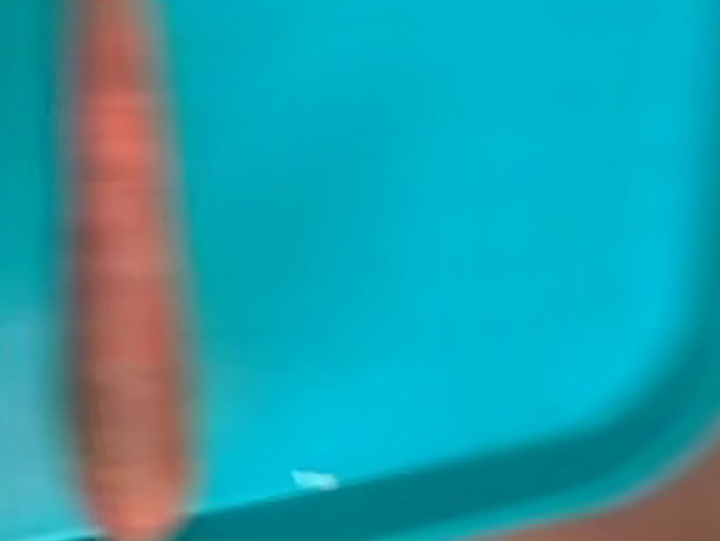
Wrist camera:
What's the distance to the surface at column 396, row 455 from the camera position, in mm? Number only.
242
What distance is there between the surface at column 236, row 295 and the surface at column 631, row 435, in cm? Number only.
11.9
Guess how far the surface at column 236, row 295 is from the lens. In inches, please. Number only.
8.2
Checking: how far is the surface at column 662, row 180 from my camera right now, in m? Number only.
0.238
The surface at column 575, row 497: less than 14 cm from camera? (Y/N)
N
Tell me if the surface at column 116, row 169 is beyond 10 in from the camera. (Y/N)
N
